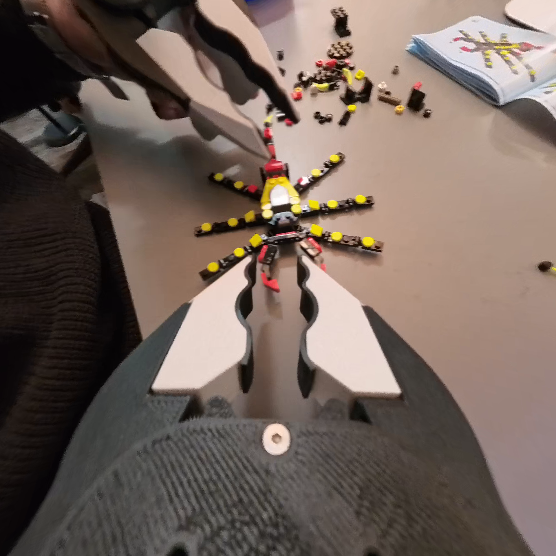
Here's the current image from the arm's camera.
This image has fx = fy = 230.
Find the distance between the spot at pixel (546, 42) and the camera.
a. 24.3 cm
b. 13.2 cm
a
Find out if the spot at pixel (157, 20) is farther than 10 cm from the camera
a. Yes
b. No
a
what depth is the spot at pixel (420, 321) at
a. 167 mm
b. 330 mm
a
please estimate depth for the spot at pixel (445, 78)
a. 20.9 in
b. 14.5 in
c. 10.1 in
c
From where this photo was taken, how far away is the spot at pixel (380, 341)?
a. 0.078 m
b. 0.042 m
a
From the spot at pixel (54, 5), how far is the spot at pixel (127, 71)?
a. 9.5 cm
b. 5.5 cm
a
